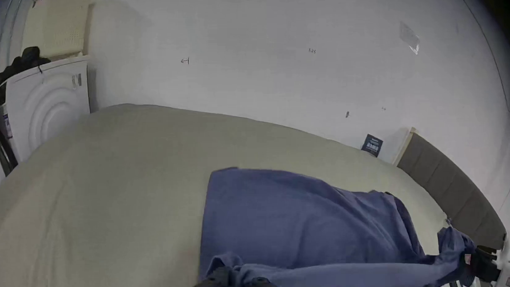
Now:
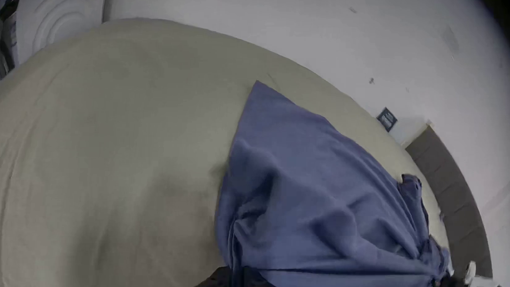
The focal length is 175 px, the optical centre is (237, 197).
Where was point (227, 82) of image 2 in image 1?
[196, 203]
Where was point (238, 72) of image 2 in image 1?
[207, 181]
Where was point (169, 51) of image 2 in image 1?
[144, 168]
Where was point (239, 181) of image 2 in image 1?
out of view
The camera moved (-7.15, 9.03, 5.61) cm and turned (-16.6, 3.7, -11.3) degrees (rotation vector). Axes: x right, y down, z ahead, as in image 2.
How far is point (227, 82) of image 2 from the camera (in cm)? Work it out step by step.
Same point in image 1: (196, 203)
Lens distortion: too large to triangulate
Depth by eye ≈ 24.4 cm
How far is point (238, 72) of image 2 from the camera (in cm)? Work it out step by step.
Same point in image 1: (207, 181)
Lens distortion: too large to triangulate
Depth by eye ≈ 28.7 cm
